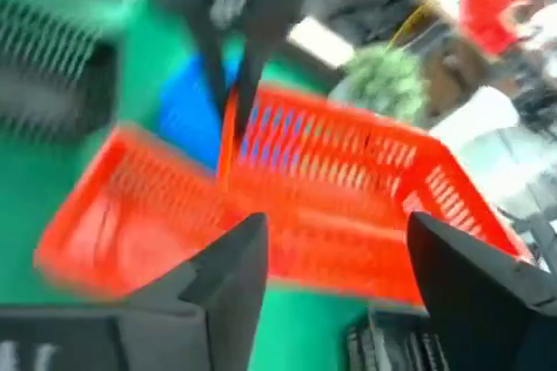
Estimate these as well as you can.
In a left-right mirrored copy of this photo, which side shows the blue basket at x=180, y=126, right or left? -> right
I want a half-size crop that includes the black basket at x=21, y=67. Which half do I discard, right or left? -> right
